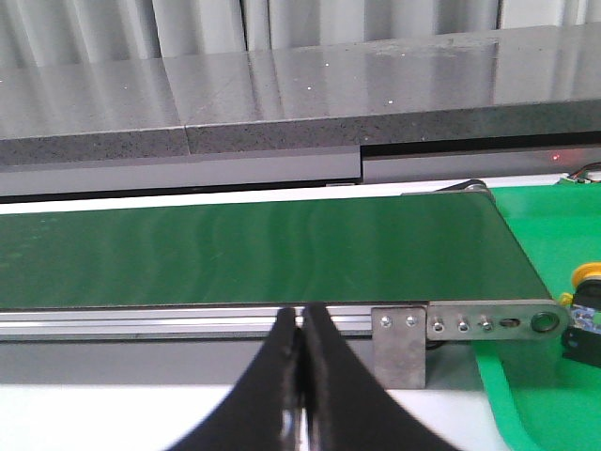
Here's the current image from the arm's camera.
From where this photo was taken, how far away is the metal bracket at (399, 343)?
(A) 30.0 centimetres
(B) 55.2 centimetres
A

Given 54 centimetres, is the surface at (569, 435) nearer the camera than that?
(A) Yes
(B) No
A

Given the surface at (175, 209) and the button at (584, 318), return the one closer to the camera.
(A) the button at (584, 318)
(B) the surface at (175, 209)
A

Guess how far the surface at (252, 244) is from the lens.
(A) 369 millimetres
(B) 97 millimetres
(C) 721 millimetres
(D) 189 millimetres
A

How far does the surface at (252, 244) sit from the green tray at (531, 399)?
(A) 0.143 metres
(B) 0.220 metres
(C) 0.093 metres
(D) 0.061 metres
B

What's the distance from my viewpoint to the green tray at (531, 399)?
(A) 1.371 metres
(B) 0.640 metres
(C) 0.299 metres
C

